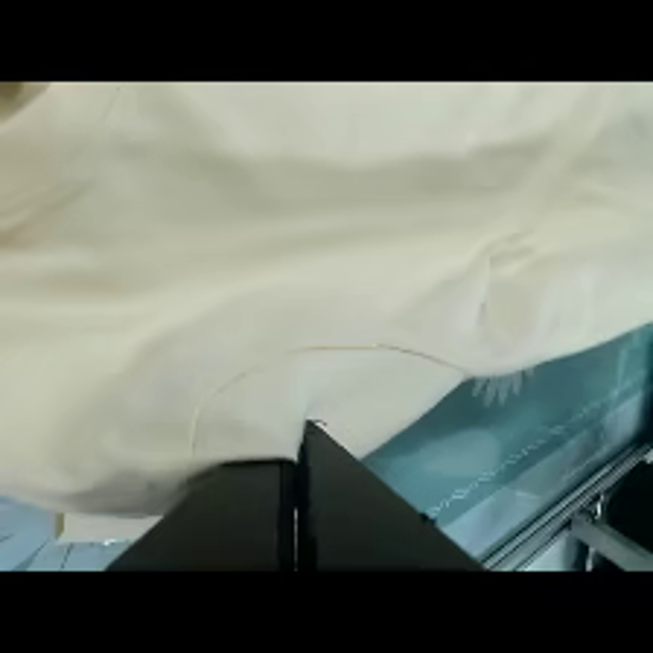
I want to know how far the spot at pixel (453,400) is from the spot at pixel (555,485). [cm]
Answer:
~20.3 cm
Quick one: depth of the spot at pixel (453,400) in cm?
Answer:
~45.9 cm
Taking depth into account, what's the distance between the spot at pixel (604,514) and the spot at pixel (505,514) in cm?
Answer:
~16.4 cm
